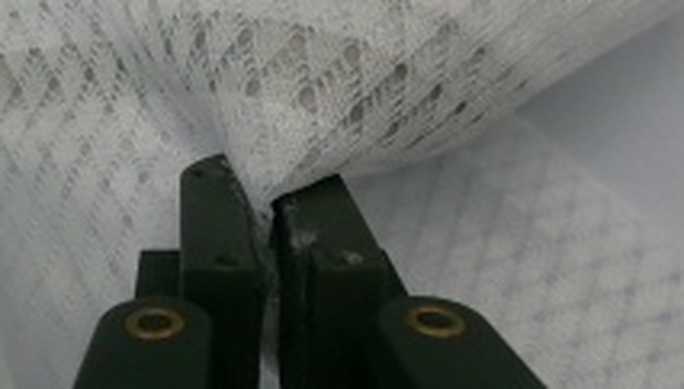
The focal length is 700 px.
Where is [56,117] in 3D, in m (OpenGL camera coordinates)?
(-0.068, 0.018, -0.157)

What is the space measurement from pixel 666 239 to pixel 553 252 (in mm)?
20

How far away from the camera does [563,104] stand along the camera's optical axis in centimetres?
15.2

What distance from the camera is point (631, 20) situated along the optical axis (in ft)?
0.41

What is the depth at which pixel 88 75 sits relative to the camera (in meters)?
0.16

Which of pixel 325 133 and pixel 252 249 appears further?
pixel 325 133

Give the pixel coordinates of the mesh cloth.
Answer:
[370,49]

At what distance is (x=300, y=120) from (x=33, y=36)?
87 mm

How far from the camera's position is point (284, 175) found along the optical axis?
10.5cm

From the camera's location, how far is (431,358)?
0.07 m

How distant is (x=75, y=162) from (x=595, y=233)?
11.0 centimetres

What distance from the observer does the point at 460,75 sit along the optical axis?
11.8 cm

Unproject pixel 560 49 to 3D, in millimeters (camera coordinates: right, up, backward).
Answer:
(36, 24, -125)

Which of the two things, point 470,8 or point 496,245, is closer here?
point 470,8

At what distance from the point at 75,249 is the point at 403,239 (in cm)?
6.9

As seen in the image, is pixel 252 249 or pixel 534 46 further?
pixel 534 46

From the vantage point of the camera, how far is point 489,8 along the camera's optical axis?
0.11m

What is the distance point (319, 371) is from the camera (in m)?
0.08
